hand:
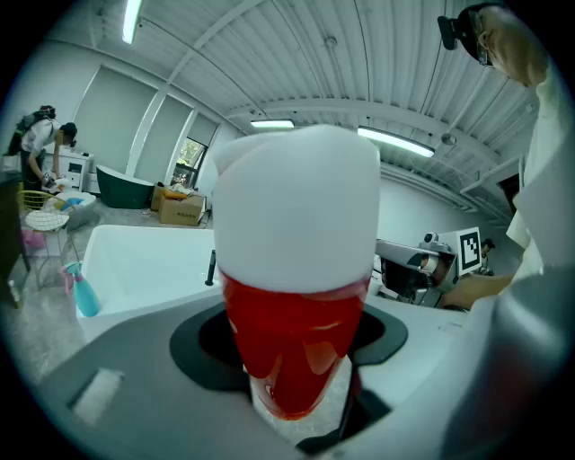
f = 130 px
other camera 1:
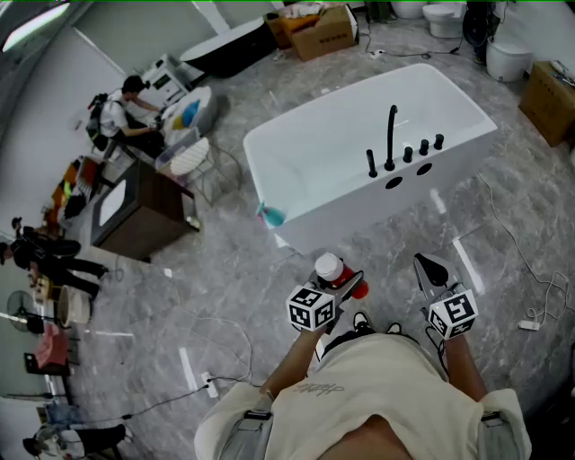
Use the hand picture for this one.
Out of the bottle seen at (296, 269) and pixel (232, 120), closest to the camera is the bottle seen at (296, 269).
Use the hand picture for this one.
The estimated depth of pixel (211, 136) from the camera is 3.04 m.
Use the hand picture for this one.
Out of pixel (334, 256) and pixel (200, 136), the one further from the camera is pixel (200, 136).
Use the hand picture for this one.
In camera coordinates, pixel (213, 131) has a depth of 3.01 m.
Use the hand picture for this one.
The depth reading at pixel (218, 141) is 3.16 m.
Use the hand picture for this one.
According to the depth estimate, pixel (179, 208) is 2.07 m from the camera.
